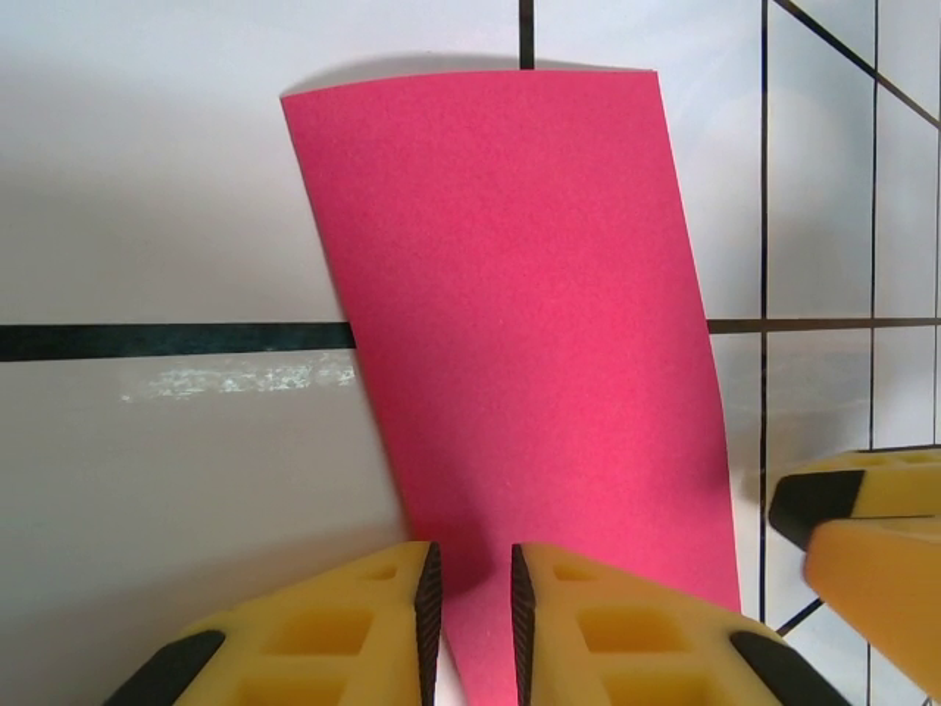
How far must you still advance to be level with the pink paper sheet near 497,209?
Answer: 3.6 centimeters
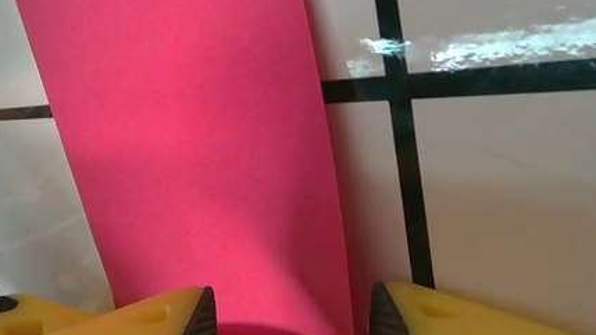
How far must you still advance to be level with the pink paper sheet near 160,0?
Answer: 4.6 centimeters
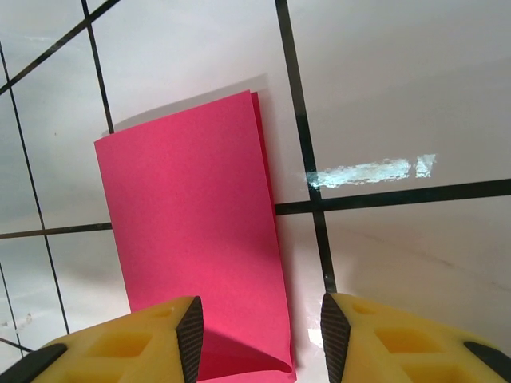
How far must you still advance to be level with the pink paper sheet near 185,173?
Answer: 5.0 centimeters
